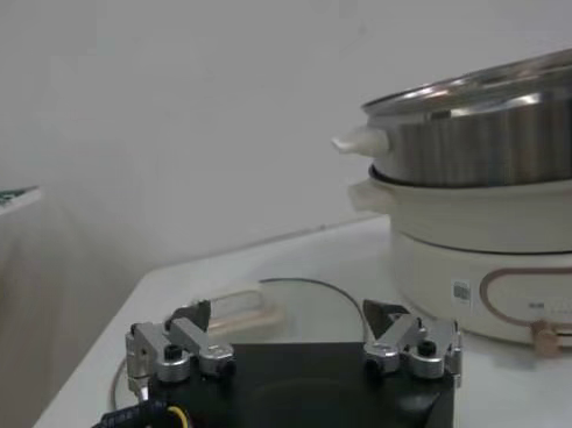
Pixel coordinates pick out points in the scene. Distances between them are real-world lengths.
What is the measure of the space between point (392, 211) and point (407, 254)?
4.6 cm

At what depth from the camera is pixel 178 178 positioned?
0.704 m

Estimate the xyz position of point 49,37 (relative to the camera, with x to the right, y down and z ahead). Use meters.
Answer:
(-0.404, -0.301, 0.631)

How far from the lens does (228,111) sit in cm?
67.2

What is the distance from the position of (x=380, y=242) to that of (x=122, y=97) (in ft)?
1.661

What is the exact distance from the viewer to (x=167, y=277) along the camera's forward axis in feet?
2.247

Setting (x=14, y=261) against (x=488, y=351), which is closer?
(x=488, y=351)

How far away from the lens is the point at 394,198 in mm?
370

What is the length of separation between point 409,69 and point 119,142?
52.5cm

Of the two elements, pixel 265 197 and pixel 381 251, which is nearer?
pixel 381 251

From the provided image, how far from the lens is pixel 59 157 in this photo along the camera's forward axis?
27.08 inches

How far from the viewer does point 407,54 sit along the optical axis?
0.650m

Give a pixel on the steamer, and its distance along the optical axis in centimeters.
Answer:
(508, 128), 27.0 centimeters

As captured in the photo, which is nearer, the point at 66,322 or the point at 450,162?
the point at 450,162

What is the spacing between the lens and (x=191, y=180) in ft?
2.314

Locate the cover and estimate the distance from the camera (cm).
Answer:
(299,301), 49.3 cm

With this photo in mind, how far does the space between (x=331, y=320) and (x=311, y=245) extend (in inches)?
9.46

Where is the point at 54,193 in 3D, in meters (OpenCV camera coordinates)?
(-0.443, -0.039, 0.707)

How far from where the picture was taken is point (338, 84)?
2.174ft
